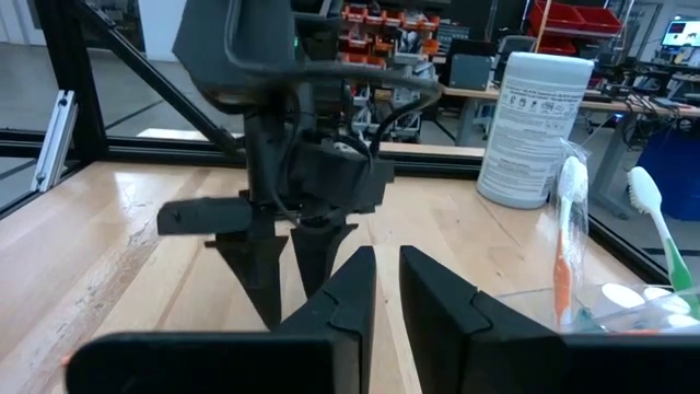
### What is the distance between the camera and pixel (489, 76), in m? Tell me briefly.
That's 2.076 meters.

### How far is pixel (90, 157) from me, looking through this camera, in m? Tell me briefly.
That's 0.547 meters.

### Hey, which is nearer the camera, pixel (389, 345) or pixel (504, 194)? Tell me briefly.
The nearer one is pixel (389, 345).

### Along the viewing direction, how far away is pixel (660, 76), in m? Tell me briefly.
The camera is 3.471 meters from pixel (660, 76).

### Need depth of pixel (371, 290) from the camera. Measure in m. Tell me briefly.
The camera is 0.077 meters from pixel (371, 290).

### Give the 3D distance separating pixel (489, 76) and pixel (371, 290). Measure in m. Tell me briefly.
Approximately 2.281 meters.

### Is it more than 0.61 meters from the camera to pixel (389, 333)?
no

